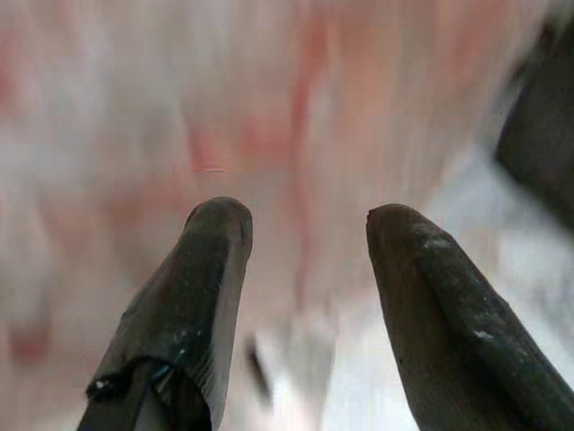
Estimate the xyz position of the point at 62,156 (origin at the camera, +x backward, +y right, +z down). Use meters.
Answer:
(-0.168, -0.103, -0.024)

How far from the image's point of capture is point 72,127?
0.158 m

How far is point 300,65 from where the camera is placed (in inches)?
7.22

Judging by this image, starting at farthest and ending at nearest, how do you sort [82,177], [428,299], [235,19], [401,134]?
1. [401,134]
2. [82,177]
3. [235,19]
4. [428,299]

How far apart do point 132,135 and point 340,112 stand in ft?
0.412

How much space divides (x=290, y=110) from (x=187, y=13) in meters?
0.082

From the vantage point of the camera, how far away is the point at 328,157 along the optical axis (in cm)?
26.7

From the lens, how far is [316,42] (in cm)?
17.7

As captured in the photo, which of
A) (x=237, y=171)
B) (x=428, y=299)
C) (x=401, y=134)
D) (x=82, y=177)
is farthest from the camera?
(x=401, y=134)

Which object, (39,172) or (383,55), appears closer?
(39,172)

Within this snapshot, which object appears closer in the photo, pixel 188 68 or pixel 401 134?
pixel 188 68

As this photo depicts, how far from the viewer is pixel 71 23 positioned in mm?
126

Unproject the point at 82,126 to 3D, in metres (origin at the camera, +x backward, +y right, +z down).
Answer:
(-0.160, -0.089, -0.037)

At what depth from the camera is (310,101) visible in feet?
0.686

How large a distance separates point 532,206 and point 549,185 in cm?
8.1

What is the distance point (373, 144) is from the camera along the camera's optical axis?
281mm

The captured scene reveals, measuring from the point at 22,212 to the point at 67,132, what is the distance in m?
0.060

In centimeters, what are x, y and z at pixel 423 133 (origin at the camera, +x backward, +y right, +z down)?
(-31.0, 12.4, -6.6)

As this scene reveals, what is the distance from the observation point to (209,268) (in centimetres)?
6.3

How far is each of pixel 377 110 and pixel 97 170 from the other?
0.178 metres

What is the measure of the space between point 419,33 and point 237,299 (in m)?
0.194

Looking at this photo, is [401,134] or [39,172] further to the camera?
[401,134]

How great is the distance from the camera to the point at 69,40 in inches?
5.13
